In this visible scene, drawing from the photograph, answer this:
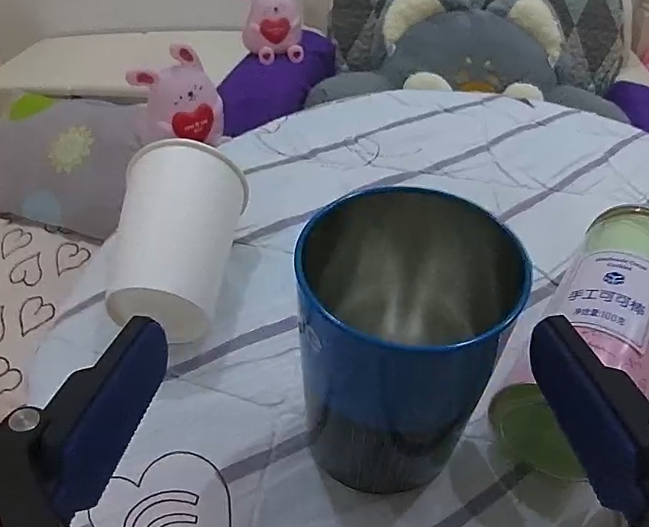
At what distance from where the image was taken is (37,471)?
0.061m

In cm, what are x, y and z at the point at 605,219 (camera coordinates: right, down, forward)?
(15.1, -1.9, 22.2)

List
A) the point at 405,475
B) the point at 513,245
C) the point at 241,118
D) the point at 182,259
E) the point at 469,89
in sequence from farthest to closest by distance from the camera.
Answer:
the point at 469,89
the point at 241,118
the point at 182,259
the point at 405,475
the point at 513,245

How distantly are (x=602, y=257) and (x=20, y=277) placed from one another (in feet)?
3.249

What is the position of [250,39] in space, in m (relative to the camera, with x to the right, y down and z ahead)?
(-0.144, -0.420, 0.813)

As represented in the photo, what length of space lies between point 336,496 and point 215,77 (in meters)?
1.027

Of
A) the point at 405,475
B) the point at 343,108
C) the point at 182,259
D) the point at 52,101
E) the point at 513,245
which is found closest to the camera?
the point at 513,245

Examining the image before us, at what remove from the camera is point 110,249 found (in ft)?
0.950

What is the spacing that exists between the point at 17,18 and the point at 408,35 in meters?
1.508

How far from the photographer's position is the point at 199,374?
0.726 ft

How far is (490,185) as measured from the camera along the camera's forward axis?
32.4 cm

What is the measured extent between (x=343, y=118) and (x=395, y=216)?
25.7 cm

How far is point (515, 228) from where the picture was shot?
0.291 metres

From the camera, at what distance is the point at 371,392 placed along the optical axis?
0.127m

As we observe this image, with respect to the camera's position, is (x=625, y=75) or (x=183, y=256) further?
(x=625, y=75)

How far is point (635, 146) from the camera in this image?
355mm

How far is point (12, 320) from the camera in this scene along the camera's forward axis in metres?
0.758

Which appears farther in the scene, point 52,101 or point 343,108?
point 52,101

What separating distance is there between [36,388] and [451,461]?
8.28 inches

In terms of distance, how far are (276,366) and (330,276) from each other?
0.090m

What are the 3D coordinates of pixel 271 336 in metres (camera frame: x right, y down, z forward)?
(-0.027, 0.038, 0.239)

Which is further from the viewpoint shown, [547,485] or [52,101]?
[52,101]

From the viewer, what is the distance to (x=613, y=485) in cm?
6.8
